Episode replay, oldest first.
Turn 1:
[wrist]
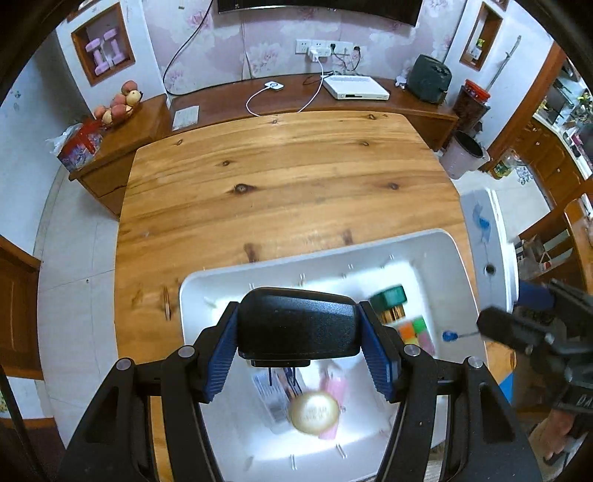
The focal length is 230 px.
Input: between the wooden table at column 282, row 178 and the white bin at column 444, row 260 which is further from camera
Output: wooden table
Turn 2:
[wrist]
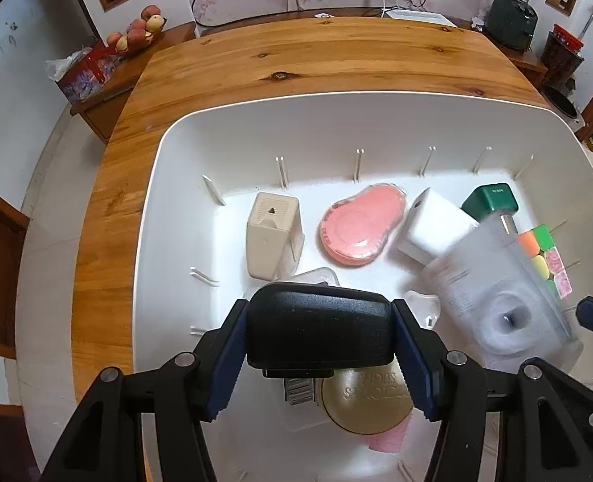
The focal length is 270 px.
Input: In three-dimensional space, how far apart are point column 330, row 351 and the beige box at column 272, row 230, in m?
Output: 0.070
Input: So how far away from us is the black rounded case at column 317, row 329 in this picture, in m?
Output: 0.101
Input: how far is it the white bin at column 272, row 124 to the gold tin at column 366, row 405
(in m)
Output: 0.170
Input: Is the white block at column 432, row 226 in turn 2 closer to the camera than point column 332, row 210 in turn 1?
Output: yes
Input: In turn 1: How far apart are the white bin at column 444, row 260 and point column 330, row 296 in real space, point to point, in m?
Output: 0.225
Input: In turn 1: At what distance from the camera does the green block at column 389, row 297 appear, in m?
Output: 0.252
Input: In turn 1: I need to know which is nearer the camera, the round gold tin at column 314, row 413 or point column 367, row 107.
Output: round gold tin at column 314, row 413
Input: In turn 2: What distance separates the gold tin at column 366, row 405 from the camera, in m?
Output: 0.115
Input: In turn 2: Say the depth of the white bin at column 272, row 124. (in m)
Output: 0.163
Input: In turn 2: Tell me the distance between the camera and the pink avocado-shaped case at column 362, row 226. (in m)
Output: 0.186
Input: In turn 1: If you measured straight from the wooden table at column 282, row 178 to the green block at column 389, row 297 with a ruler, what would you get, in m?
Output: 0.244
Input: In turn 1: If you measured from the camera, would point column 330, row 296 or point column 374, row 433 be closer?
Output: point column 330, row 296
